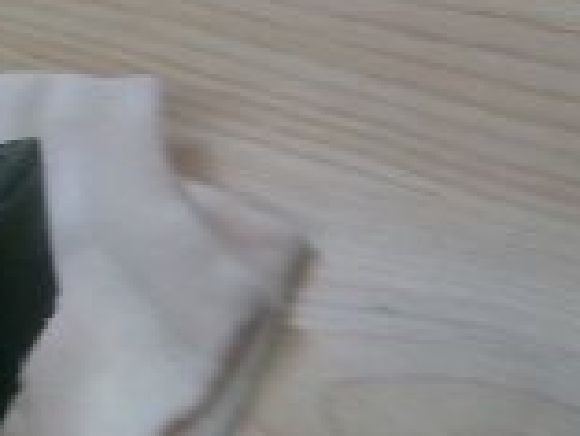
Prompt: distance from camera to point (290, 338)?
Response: 15.2cm.

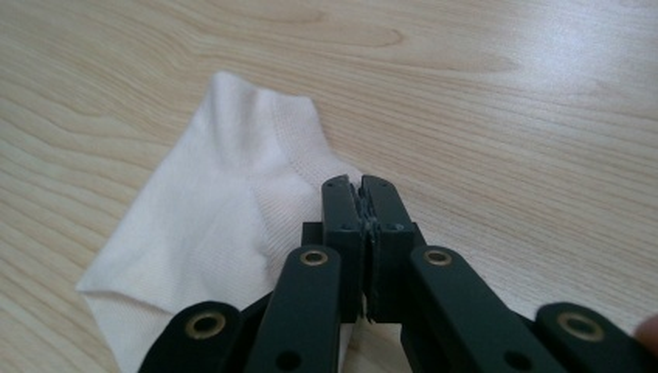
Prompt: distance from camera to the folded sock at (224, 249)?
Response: 9.3cm.

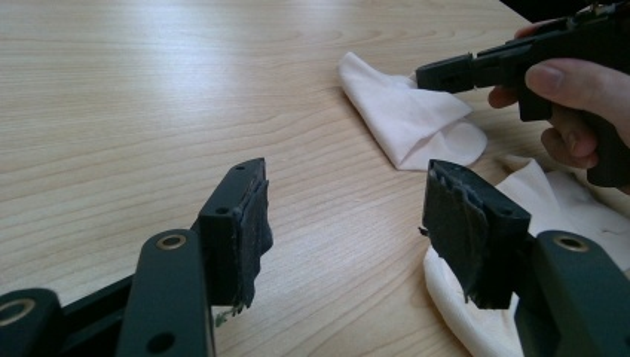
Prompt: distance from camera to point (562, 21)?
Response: 20.5cm.

